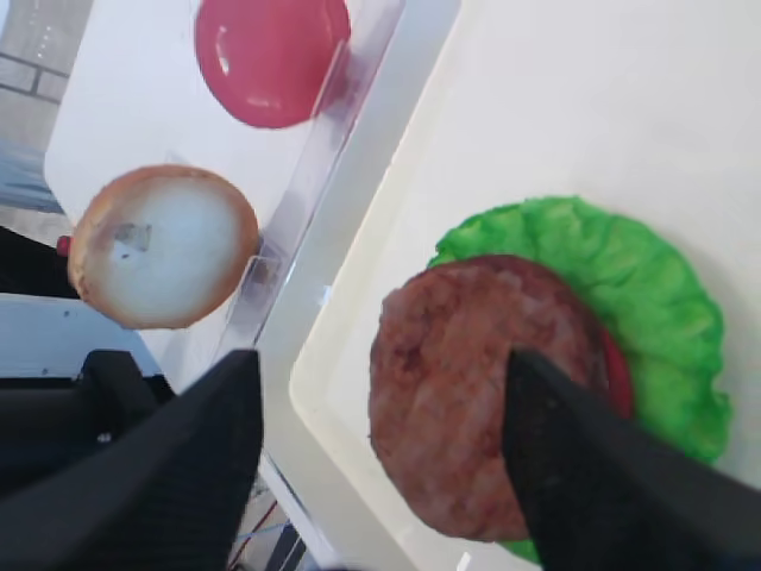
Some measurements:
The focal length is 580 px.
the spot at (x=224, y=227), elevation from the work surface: 3.5 centimetres.
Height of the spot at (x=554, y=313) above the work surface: 4.4 centimetres.
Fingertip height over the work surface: 11.1 centimetres.
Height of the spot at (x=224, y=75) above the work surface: 7.0 centimetres.
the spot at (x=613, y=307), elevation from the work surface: 2.0 centimetres.
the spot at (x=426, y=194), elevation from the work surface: 0.0 centimetres.
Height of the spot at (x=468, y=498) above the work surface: 5.0 centimetres.
